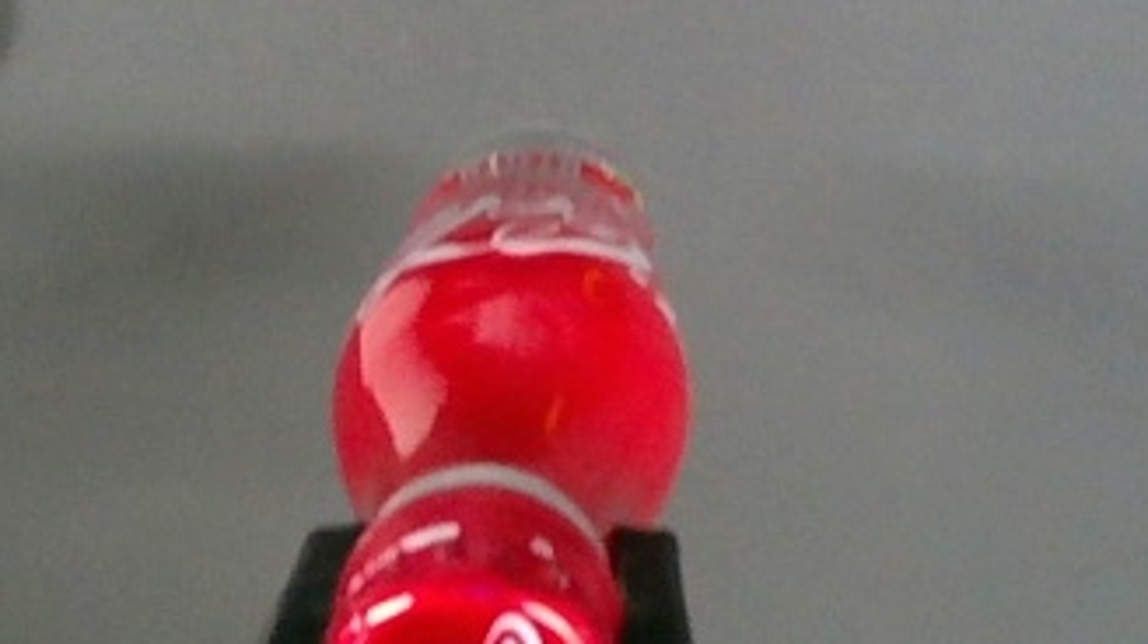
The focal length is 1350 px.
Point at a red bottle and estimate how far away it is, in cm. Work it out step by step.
Location: (516, 386)
Endpoints: (344, 478), (666, 491)
Size in pixels = √((666 - 344)² + (491 - 478)²) = 322 px
True size ≈ 4.1 cm
Depth = focal length · true size / size in pixels = 1350 · 4.1 / 322 = 17.2 cm
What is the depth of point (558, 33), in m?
0.505
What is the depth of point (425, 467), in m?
0.155
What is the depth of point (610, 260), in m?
0.186
